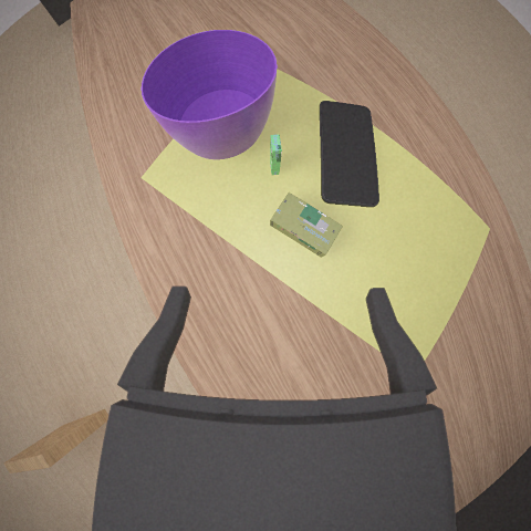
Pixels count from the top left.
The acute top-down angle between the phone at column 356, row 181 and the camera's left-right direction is 88°.
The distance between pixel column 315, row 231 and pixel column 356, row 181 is 9 cm.
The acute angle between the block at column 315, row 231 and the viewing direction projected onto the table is 53°.
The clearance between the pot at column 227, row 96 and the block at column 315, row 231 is 7 cm.
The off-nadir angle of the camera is 4°.
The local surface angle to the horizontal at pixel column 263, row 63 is 87°.
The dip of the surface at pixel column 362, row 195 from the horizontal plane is 0°.
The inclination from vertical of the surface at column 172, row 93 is 9°.
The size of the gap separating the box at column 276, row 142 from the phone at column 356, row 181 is 5 cm.
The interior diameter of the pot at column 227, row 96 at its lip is 13 cm.
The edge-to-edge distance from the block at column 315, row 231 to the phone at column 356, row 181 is 2 cm.
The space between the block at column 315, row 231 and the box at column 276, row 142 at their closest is 3 cm.
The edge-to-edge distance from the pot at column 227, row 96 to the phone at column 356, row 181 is 7 cm.
